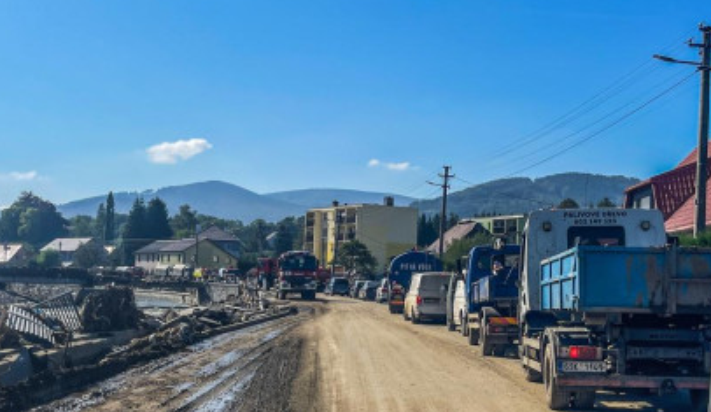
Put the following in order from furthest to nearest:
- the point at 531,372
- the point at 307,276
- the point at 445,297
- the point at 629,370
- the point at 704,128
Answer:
the point at 307,276, the point at 445,297, the point at 704,128, the point at 531,372, the point at 629,370

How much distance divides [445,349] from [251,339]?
637 cm

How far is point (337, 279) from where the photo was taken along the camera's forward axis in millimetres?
64709

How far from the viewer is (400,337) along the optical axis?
24449 millimetres

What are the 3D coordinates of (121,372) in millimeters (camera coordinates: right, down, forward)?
(-4476, 3194, 15848)

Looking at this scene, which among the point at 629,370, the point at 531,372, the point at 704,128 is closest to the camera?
the point at 629,370

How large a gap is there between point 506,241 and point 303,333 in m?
8.78

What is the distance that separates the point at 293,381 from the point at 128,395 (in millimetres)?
2936

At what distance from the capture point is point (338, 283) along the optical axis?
211ft

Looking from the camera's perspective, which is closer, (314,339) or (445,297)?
(314,339)

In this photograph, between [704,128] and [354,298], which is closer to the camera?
[704,128]

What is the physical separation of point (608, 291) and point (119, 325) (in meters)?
15.9

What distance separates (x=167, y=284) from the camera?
7341 centimetres

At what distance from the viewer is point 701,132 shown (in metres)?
21.2

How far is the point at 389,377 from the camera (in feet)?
48.3

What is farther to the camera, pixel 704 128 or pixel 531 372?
pixel 704 128

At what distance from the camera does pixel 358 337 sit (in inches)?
952

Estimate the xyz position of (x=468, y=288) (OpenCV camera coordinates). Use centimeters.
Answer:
(301, 220, 2191)

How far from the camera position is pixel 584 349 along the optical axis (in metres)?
10.8

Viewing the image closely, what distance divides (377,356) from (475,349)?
336cm

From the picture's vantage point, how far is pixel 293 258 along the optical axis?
56.5 metres

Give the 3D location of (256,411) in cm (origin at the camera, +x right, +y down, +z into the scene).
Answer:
(-135, 280, 1123)

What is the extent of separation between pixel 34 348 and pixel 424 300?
1922 cm
